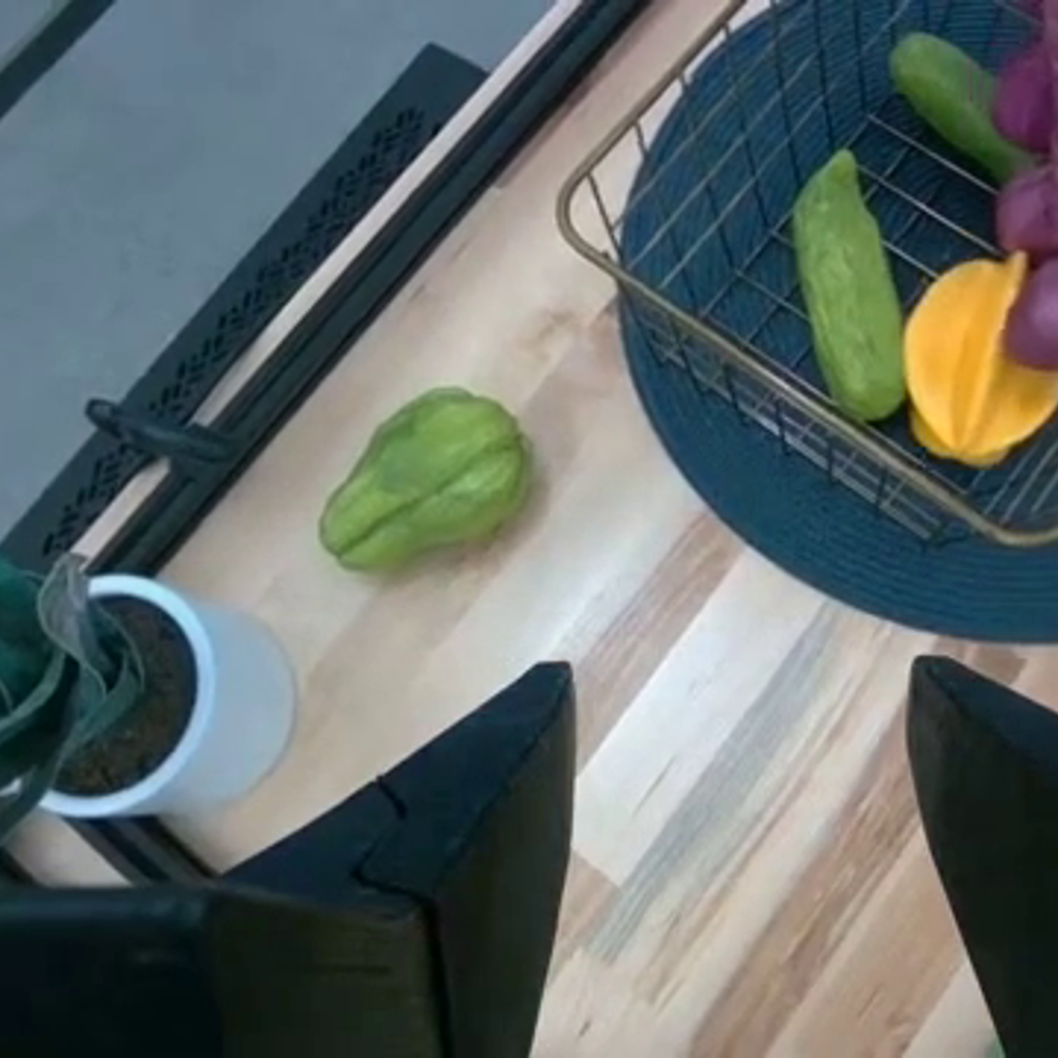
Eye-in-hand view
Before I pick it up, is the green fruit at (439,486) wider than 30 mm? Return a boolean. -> true
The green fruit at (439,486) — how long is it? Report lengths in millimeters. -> 104
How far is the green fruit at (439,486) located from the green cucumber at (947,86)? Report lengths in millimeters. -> 313
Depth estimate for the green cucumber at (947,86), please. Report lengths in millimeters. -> 462
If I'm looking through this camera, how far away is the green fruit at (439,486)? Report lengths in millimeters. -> 411
